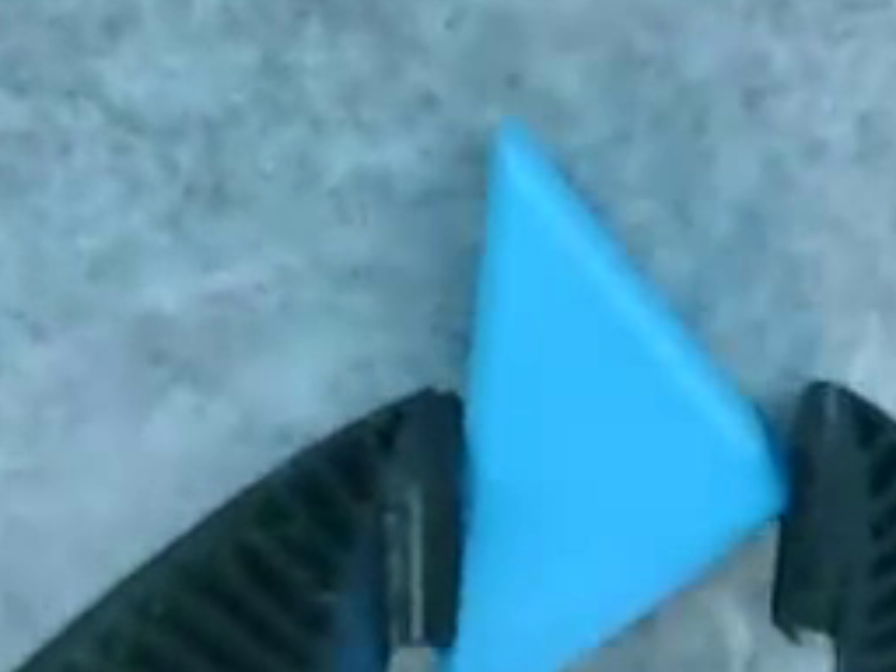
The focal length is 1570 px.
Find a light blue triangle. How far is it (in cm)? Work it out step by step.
Pixel: (572, 453)
Opposite edges: (465, 434), (779, 463)
Apparent span = sqrt((779 - 465)^2 + (463 - 434)^2) = 315 px
True span ≈ 2.2 cm
Distance from the camera = focal length * true span / apparent span = 1570 * 2.2 / 315 = 11.0 cm
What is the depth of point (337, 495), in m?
0.107
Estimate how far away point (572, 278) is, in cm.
10.9
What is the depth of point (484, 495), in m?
0.113
